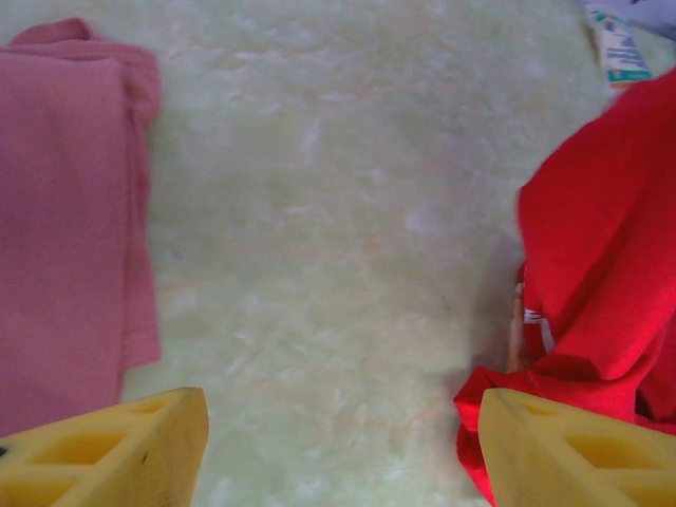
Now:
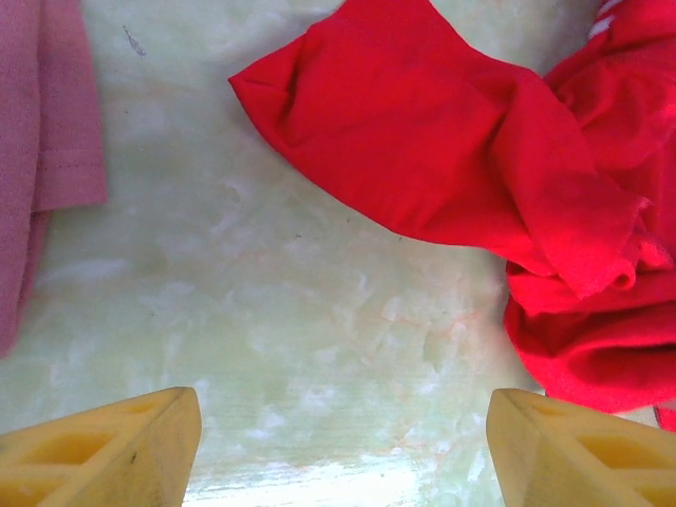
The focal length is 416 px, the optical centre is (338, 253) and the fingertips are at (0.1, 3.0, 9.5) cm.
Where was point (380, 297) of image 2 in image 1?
[352, 405]
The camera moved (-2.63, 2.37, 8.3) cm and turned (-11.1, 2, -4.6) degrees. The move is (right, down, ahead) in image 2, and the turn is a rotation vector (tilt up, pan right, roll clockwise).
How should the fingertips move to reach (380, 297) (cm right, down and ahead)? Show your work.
In image 1: (352, 405)
Lens distortion: small
With the camera's turn undone = (352, 405) rotated by (11.1, -2, 4.6) degrees = (329, 319)
Parallax in x = 329 - 380 = -51 px
Pixels from centre = 329 - 338 = -9 px
Depth = (focal length * move right - pixels from centre * move ahead) / parallax = (416 * (-2.63) - (-9) * 8.3) / (-51) = (-1094.08 - (-74.7)) / (-51) = -1019.38 / (-51) = 20.0 cm
Right of the camera = (x - centre x) * depth / focal length = (380 - 338) * 20.0 / 416 = 2.0 cm
Down from the camera = (y - centre y) * depth / focal length = (297 - 253) * 20.0 / 416 = 2.1 cm
Offset = (right, down, depth) - fingertips = (2.0, 2.1, 20.0) - (0.1, 3.0, 9.5) = (1.9, -0.9, 10.5) cm
Is that point where the fingertips would close? no
